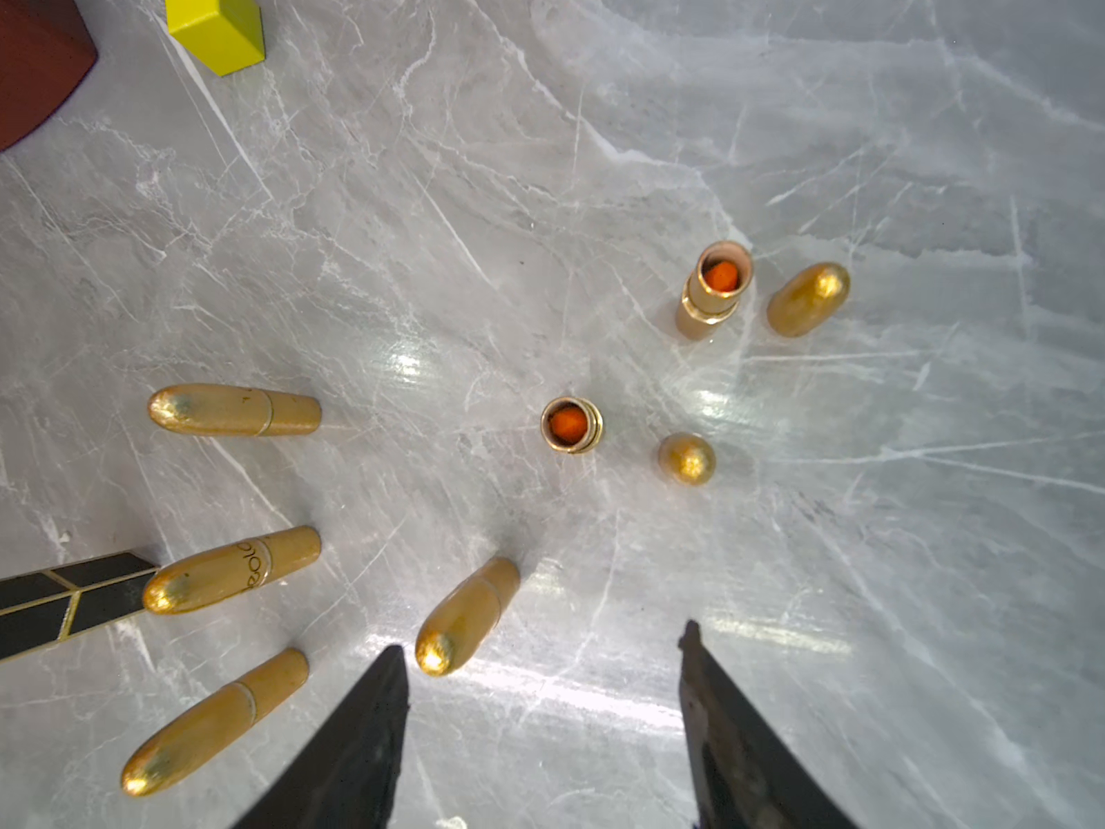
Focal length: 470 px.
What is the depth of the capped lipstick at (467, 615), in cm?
15.9
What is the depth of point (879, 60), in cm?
18.9
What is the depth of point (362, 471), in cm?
22.2
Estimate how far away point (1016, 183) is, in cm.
17.7
